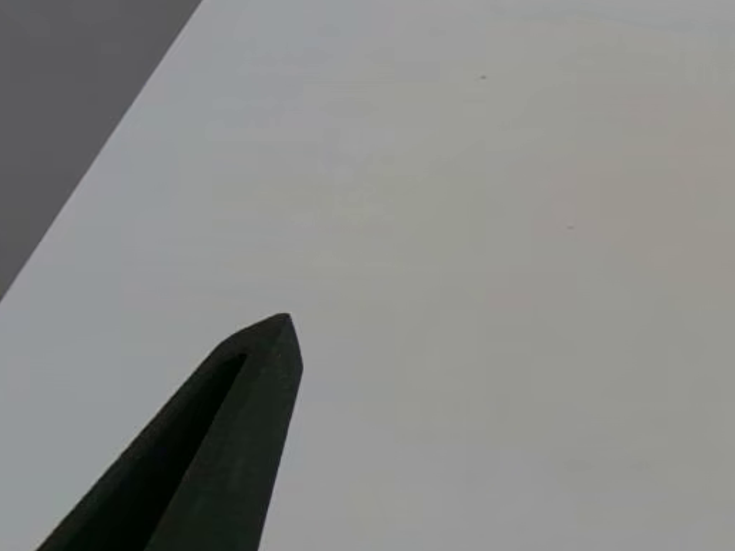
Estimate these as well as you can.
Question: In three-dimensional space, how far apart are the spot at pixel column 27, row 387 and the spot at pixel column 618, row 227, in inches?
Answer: approximately 9.8 in

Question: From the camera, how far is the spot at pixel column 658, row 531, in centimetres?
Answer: approximately 29.2 cm

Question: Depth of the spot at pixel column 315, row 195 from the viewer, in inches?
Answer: approximately 17.9 in

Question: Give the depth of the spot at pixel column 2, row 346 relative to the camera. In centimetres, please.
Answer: approximately 40.0 cm

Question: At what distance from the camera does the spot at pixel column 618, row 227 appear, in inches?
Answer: approximately 16.3 in

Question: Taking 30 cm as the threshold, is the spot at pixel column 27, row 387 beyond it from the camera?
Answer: yes

